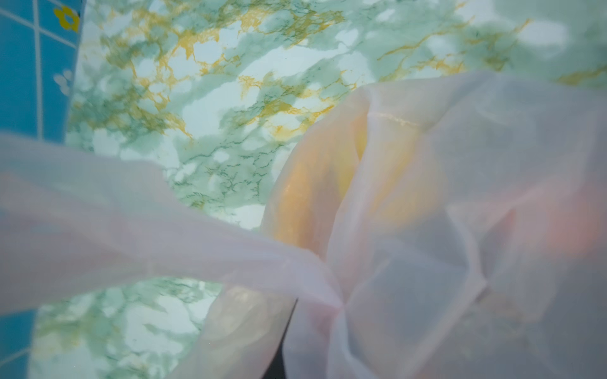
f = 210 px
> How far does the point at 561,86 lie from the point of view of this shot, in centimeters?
15.7cm
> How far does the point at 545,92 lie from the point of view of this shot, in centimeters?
15.7cm
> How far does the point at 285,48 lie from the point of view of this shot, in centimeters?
20.6cm
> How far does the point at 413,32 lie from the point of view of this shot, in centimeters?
18.2cm
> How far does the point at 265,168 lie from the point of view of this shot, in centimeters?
20.2cm
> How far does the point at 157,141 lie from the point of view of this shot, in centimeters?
23.3cm
